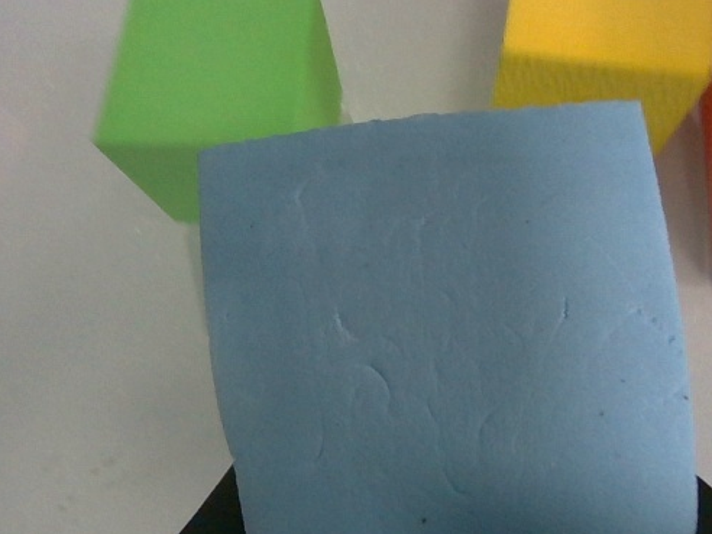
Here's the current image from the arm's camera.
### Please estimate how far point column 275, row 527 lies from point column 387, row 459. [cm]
1.5

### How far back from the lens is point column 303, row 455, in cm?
6.5

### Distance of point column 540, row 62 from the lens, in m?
0.168

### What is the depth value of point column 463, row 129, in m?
0.067

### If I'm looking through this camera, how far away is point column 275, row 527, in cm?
6.5

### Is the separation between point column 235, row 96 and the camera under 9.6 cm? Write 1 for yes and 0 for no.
0

